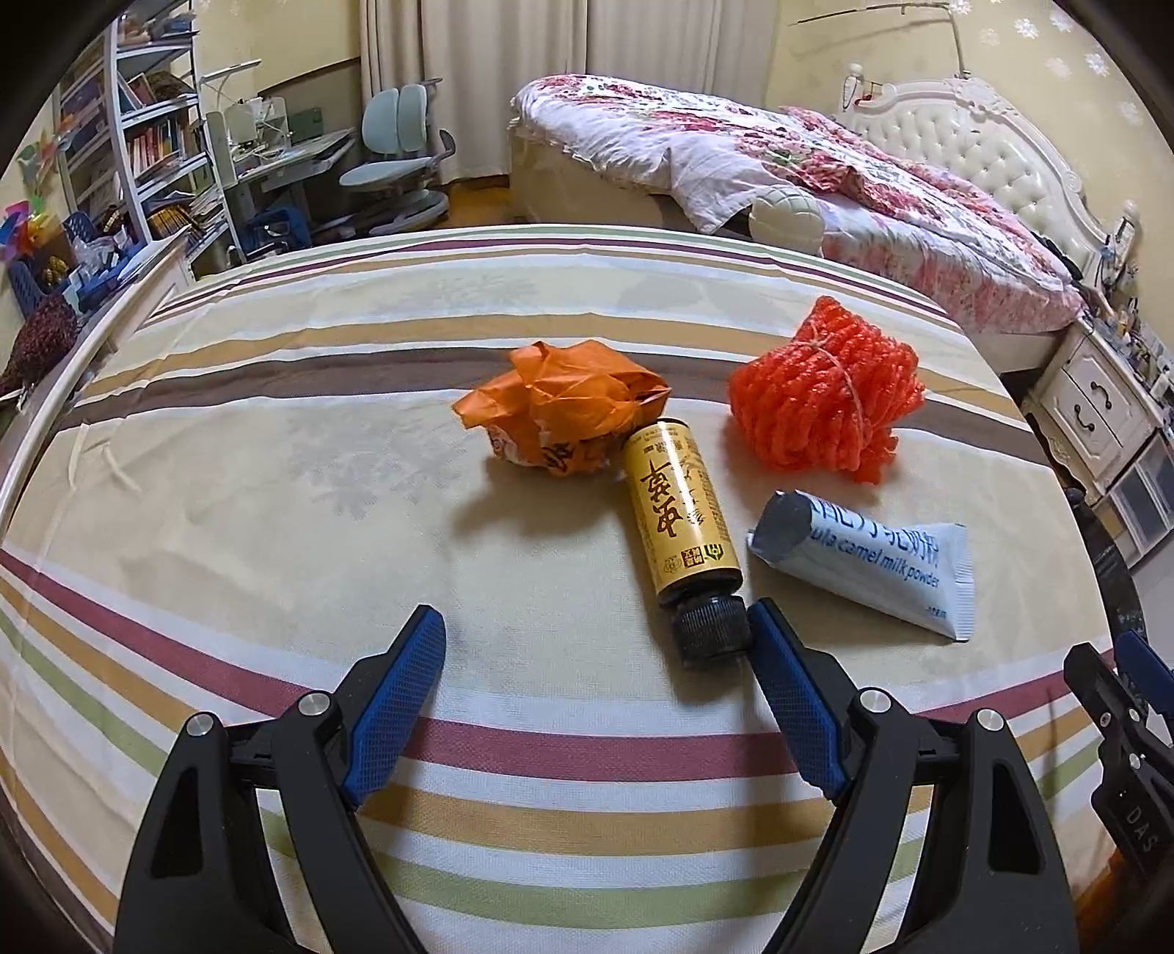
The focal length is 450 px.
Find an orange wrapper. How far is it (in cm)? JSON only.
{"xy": [564, 409], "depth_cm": 11.9}
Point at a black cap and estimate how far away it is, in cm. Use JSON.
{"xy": [711, 627], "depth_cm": 10.5}
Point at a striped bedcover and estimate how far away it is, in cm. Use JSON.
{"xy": [266, 478], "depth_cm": 14.5}
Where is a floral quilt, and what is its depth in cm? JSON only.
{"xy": [910, 223], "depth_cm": 52.2}
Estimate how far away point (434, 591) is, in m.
0.123
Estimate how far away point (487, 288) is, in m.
0.226
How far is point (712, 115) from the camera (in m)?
0.917
